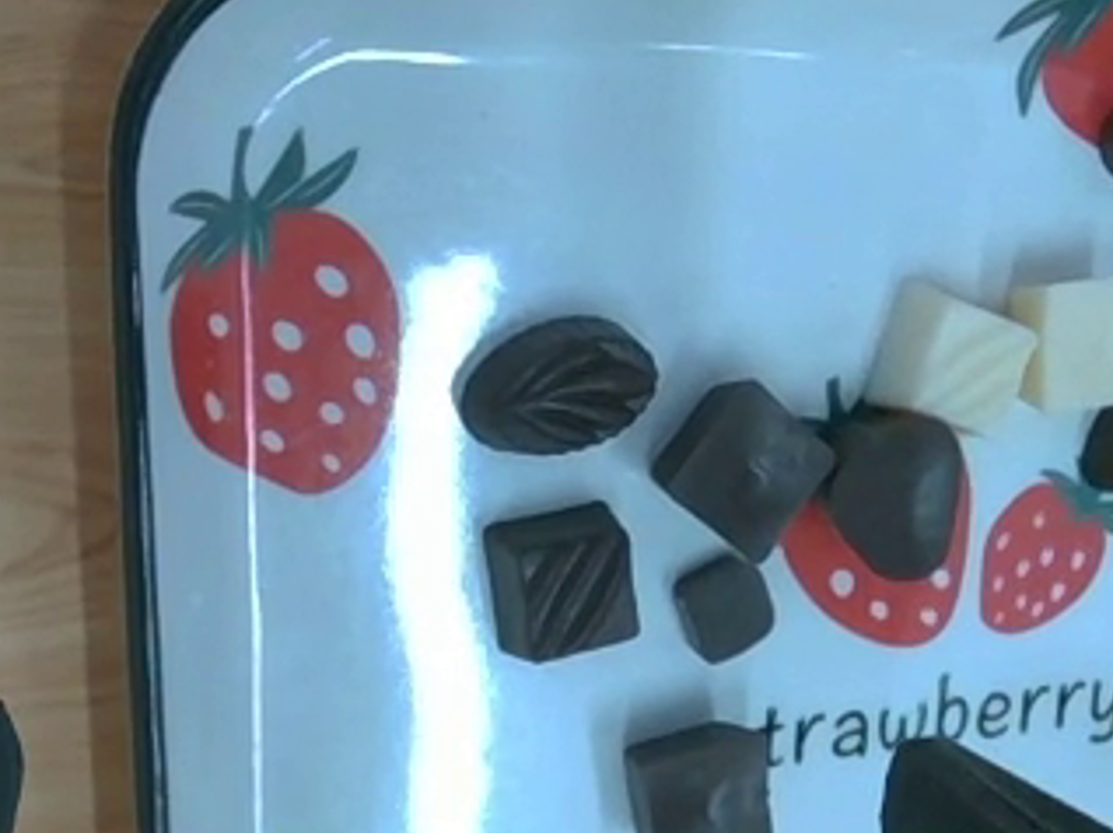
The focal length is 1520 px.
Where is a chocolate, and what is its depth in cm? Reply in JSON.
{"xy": [561, 383], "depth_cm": 27.8}
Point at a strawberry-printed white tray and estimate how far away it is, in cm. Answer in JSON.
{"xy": [481, 124], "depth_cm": 27.1}
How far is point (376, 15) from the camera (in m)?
0.26
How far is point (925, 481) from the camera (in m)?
0.30
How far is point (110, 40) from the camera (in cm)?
25.4
